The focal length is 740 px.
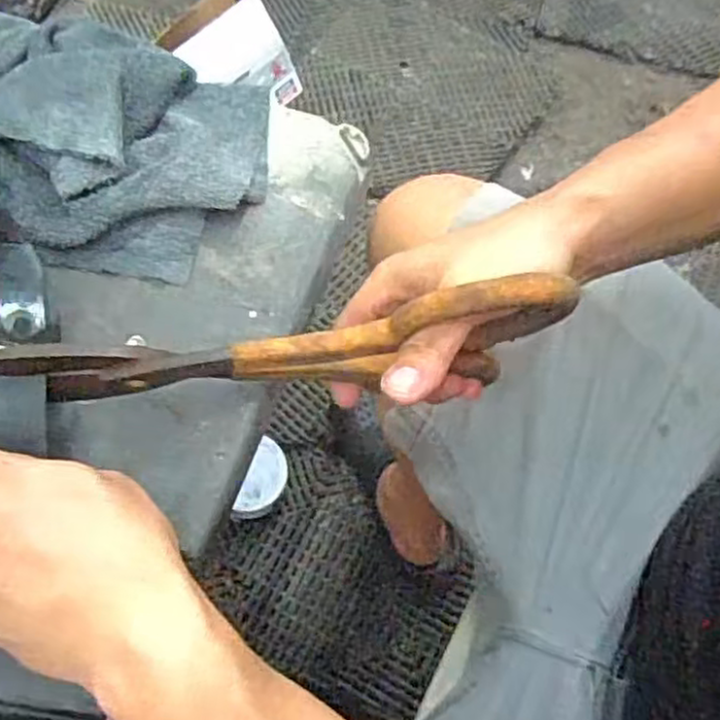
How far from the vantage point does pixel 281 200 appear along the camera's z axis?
1.547 feet

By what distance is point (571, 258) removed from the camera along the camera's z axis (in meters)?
0.37

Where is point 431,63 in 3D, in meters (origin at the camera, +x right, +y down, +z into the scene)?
(0.116, -0.532, 1.351)

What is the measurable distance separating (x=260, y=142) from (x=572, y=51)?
1.15 meters

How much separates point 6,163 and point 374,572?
0.73 metres

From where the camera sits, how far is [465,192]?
579 millimetres

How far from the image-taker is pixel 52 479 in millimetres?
298

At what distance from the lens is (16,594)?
28.0 cm

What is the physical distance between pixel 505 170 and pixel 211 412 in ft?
3.33

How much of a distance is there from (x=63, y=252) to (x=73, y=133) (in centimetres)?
7.4

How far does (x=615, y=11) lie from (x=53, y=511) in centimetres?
153.4

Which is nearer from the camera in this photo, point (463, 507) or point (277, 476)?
point (463, 507)

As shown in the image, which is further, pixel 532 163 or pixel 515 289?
pixel 532 163

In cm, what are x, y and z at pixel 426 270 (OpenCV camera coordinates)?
(3.0, -4.5, 37.7)

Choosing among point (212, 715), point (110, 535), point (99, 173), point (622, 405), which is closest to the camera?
point (212, 715)

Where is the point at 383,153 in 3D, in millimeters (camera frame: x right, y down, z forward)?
(28, -347, 1252)

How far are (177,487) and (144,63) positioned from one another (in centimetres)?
28.1

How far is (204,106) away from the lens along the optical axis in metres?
0.48

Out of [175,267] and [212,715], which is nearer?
[212,715]

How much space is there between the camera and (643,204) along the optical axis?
1.228ft

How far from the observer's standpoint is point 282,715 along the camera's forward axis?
0.876ft

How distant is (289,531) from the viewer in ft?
3.29

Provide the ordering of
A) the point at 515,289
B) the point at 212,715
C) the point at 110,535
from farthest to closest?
the point at 515,289 → the point at 110,535 → the point at 212,715
